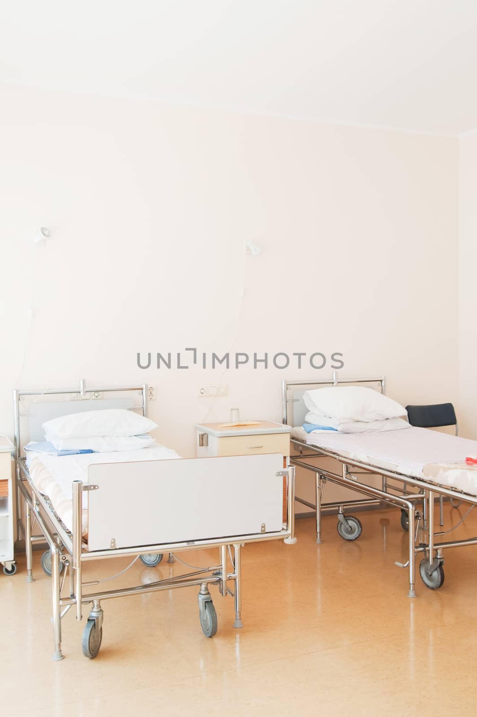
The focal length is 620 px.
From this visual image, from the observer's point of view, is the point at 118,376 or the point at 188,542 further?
the point at 118,376

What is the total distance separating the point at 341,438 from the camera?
4102 mm

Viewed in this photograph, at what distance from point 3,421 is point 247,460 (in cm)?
210

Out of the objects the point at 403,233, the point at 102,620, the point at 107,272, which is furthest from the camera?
the point at 403,233

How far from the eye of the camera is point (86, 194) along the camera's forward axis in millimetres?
4184

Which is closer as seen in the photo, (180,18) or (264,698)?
(264,698)

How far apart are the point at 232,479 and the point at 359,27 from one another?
2564mm

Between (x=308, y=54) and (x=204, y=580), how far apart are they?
3028mm

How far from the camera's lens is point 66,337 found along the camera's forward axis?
4.13 metres

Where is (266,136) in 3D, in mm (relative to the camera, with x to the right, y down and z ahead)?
(212, -1662, 4648)

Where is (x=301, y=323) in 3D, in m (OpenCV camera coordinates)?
(0.48, -0.27, 4.76)

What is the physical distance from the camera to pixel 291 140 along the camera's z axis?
15.5 feet

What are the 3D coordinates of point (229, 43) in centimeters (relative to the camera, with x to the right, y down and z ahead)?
(-5, -182, 357)

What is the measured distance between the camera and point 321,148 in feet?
15.8

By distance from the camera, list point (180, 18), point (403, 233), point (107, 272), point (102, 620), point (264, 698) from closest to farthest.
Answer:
point (264, 698), point (102, 620), point (180, 18), point (107, 272), point (403, 233)

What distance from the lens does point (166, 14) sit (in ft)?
10.7

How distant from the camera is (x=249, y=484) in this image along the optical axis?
2.54 metres

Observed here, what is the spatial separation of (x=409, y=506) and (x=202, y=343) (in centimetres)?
191

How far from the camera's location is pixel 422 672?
2443 mm

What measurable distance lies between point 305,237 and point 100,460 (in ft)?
7.97

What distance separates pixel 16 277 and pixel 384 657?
10.0 ft

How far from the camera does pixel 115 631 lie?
2.86 metres

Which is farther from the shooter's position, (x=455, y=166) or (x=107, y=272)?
(x=455, y=166)
